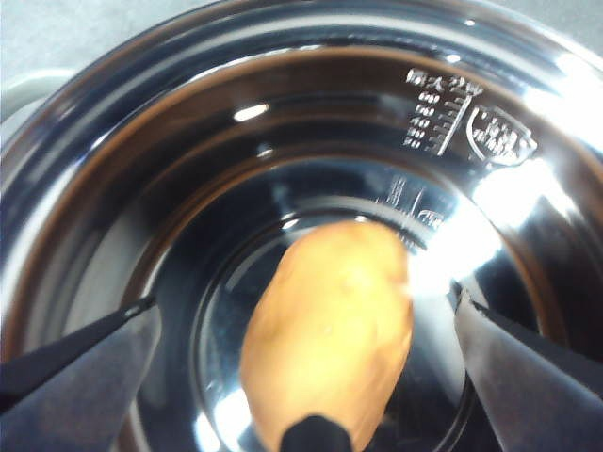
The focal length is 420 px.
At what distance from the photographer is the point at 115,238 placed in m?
0.171

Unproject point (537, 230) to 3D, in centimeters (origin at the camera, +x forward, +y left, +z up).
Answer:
(17.6, -9.4, -0.2)

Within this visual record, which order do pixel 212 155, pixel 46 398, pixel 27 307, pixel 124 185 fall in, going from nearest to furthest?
1. pixel 46 398
2. pixel 27 307
3. pixel 124 185
4. pixel 212 155

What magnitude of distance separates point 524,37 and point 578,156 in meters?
0.045

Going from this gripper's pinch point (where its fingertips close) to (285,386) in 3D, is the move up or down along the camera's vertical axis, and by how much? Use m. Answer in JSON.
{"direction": "down", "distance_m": 0.027}

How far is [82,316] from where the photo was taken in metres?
0.158

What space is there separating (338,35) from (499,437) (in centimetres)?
13.6

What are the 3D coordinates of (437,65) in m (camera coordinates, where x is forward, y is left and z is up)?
(0.155, -0.047, 0.058)

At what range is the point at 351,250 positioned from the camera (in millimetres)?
150

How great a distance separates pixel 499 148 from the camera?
17.0 centimetres

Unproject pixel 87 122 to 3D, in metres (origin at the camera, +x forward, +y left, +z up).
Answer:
(0.146, 0.076, 0.035)

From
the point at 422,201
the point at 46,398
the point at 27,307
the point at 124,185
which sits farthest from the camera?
the point at 422,201

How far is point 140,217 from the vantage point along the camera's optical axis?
0.179m

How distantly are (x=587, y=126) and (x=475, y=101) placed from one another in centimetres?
3.8

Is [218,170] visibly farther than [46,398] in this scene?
Yes

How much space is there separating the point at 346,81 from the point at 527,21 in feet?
0.212

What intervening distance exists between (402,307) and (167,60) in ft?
0.390

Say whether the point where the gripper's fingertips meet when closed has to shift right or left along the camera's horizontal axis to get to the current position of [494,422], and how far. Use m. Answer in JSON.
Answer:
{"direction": "right", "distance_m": 0.048}

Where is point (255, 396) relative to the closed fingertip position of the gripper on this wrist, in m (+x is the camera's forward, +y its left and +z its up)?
(0.012, 0.018, -0.033)

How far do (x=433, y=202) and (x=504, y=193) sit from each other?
0.116ft

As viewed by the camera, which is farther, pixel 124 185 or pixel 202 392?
pixel 202 392

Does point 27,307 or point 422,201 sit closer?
point 27,307

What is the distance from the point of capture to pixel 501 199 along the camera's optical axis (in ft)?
0.603

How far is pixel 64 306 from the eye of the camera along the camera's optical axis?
0.495ft

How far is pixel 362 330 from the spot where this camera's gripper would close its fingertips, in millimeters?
20

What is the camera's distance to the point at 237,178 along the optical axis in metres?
0.205

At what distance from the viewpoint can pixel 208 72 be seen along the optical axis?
157 millimetres
